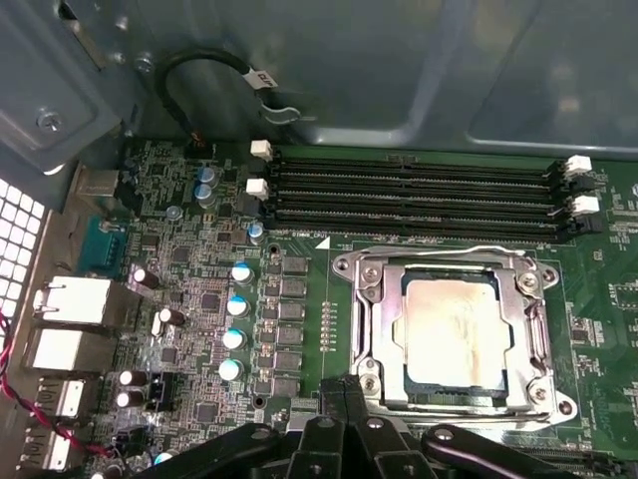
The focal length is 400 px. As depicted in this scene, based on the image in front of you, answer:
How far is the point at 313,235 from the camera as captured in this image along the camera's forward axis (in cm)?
18.7

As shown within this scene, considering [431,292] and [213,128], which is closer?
[431,292]

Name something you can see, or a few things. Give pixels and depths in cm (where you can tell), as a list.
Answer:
- cpu cover (376,317): 16.8 cm
- thin wire lever (484,247)

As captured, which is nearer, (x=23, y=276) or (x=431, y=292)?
(x=23, y=276)

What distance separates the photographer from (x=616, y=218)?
0.19 metres

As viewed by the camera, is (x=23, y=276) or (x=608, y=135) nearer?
(x=23, y=276)

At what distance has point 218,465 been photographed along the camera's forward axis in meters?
0.09

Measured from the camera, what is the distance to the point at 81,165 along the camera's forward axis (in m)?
0.17

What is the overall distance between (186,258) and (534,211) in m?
0.17

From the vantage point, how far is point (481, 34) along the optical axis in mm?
136

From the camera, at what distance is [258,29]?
14.2cm

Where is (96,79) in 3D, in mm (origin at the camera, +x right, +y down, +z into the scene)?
(-76, -56, 134)

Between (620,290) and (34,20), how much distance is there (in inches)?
9.51

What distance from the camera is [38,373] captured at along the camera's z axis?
0.481 feet

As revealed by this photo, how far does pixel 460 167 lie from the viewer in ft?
0.64

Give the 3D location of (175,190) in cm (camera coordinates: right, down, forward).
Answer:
(-6.9, -2.6, 19.5)

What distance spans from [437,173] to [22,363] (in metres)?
0.19

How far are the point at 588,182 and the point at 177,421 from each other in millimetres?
205
